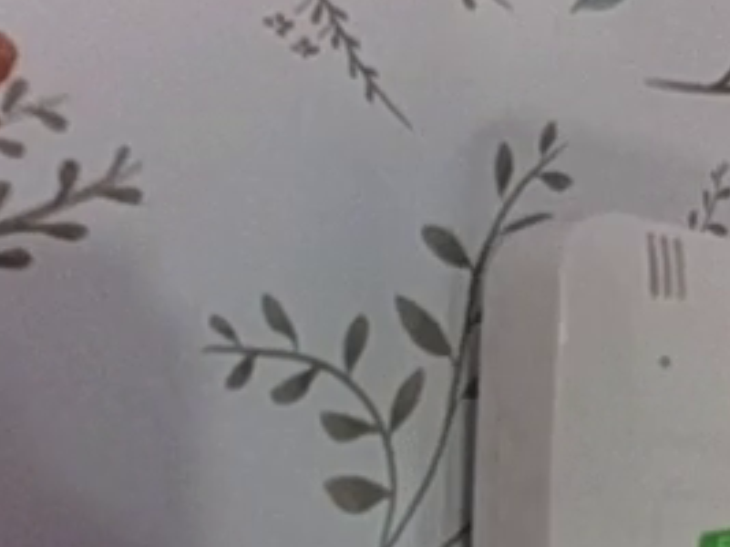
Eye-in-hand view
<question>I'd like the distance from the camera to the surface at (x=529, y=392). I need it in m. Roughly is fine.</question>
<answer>It's 0.09 m away.</answer>
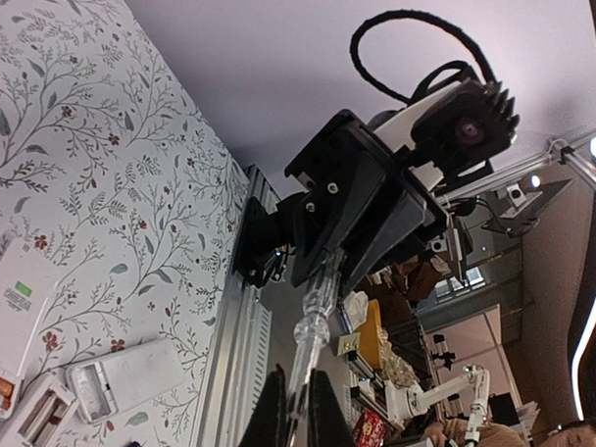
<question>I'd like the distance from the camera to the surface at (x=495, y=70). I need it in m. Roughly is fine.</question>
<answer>It's 0.59 m away.</answer>
